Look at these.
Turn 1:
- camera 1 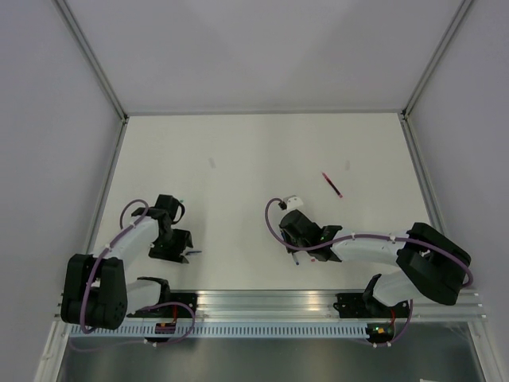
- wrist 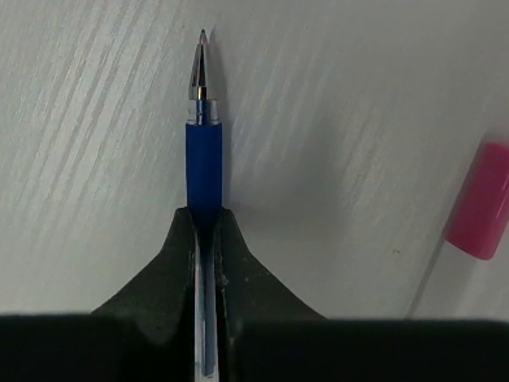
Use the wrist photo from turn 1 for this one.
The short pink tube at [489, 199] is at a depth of 141 millimetres.
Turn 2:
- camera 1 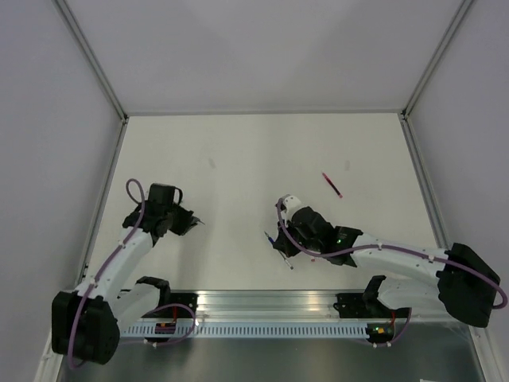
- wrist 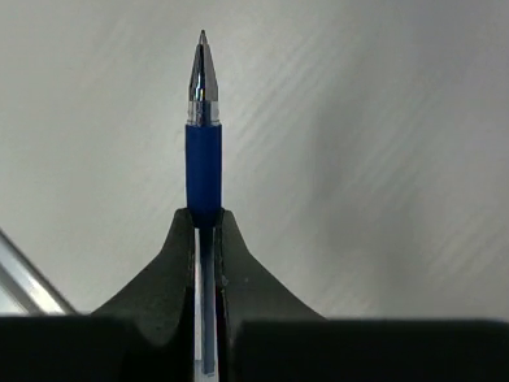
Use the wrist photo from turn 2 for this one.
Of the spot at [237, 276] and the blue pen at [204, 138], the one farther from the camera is the blue pen at [204, 138].
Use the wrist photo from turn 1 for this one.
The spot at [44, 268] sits 158 millimetres from the camera.
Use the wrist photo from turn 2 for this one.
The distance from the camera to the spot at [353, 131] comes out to 204 millimetres.
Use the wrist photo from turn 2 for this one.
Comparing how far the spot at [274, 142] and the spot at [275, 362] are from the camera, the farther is the spot at [274, 142].
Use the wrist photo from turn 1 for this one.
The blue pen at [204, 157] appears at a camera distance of 140 millimetres.
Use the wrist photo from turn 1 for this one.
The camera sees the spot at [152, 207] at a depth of 152 millimetres.
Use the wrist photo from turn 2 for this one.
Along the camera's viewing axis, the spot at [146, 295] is 87 millimetres out.
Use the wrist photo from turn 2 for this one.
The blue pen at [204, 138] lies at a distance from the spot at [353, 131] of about 85 millimetres.
